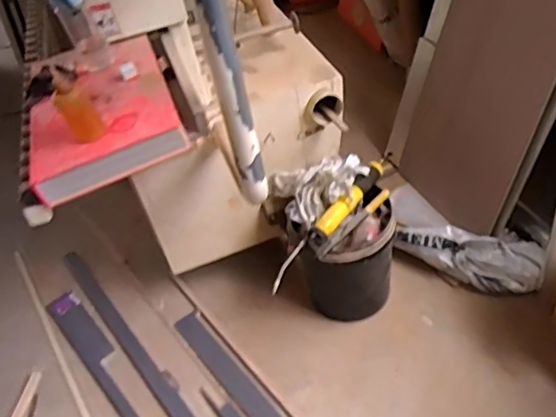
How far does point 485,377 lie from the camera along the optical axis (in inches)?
57.34

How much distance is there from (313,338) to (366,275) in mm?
284

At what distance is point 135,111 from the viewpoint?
1.088 metres

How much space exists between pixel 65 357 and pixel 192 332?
1.365ft

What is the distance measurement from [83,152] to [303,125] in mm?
715

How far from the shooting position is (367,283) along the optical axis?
5.123 ft

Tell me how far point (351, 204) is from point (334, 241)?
0.130 m

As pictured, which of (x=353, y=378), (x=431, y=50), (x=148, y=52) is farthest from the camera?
(x=431, y=50)

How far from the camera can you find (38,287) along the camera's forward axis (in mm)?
2120

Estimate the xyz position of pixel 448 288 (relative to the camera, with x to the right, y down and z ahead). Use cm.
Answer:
(55.0, 25.5, 171.3)

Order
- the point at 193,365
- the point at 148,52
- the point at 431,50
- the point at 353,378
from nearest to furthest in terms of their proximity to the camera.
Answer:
the point at 148,52 → the point at 353,378 → the point at 193,365 → the point at 431,50

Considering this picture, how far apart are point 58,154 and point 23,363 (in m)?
1.087

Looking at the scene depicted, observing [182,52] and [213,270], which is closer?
[182,52]

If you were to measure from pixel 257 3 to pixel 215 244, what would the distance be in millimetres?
811

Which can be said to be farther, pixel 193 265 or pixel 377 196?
pixel 193 265

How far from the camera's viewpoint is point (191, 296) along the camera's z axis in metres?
1.852

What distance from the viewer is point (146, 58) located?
1255 millimetres

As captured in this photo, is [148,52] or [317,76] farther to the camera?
[317,76]

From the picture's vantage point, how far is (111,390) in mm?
1730

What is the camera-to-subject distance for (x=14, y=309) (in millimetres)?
2113

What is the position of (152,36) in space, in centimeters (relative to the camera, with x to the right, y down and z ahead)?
(-31.6, -43.9, 140.0)

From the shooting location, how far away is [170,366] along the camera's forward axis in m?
1.736

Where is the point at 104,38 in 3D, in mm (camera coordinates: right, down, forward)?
(-397, -397, 1288)
